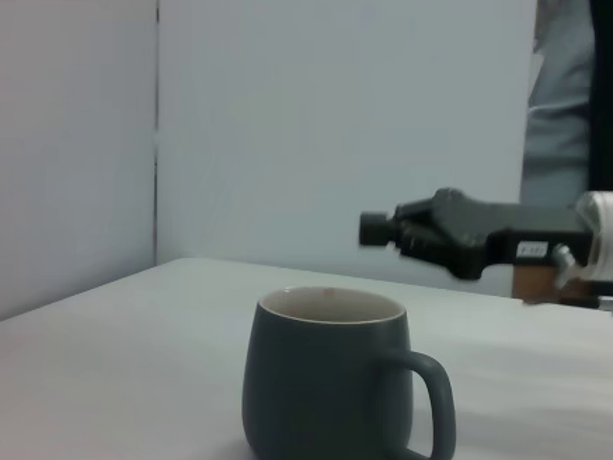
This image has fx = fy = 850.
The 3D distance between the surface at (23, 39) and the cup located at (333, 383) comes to 43.8 centimeters.
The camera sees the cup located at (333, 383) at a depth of 43.4 centimeters.
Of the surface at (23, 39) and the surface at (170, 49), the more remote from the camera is the surface at (170, 49).
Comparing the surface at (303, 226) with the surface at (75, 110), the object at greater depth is the surface at (303, 226).
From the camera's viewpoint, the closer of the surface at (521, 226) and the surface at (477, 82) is the surface at (521, 226).
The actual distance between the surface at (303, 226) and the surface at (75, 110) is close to 28.6 centimeters.
